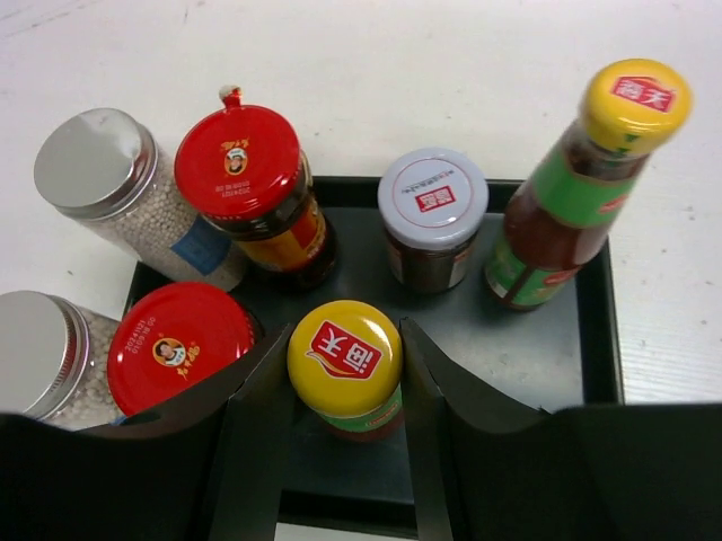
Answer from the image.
Query: How wide is the red-capped jar at (241, 166) from the gripper's point of view?
Result: around 5.8 cm
Query: teleop here, will the white-capped jar at (432, 191) fit between the pads at 3 cm open?
Result: no
Query: I'd like to know the width of the shiny grey round cap at (96, 162).
Result: around 5.6 cm
Query: What's farther from the viewpoint: the red-capped jar at (241, 166) or the dark tray at (553, 355)?
Result: the dark tray
